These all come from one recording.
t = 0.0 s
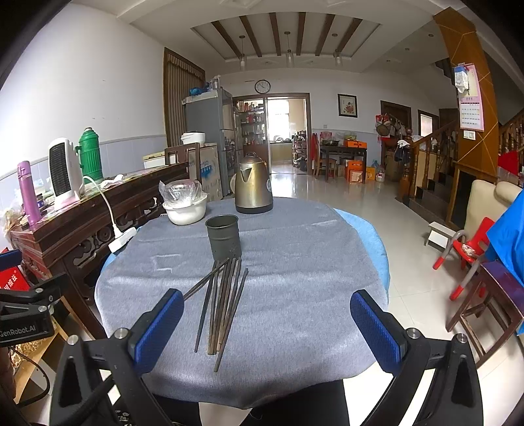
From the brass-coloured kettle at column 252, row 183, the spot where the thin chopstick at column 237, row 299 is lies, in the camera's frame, 0.4cm to the left, 31.1cm down and 36.8cm back.
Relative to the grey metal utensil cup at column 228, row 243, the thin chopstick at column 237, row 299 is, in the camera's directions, 3.4cm to the right, 10.5cm down and 9.7cm back.
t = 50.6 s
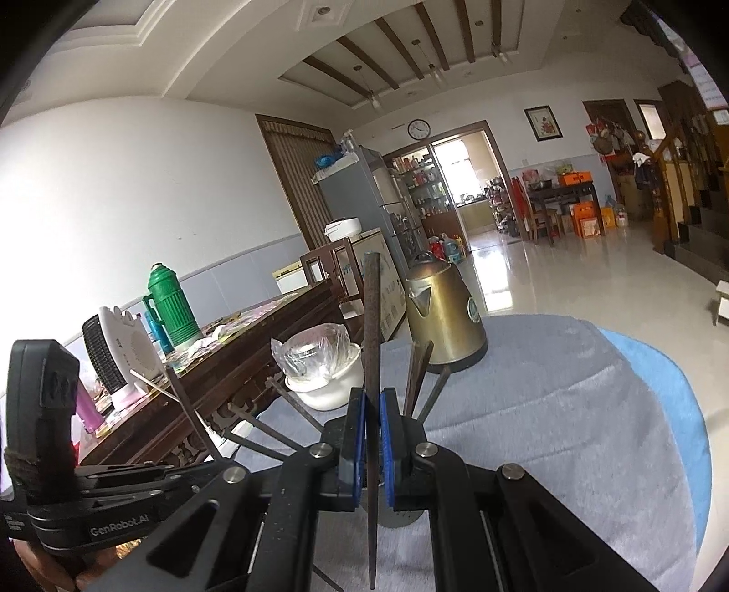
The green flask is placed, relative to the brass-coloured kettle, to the left in this shot.
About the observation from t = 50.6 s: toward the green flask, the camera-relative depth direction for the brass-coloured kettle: farther
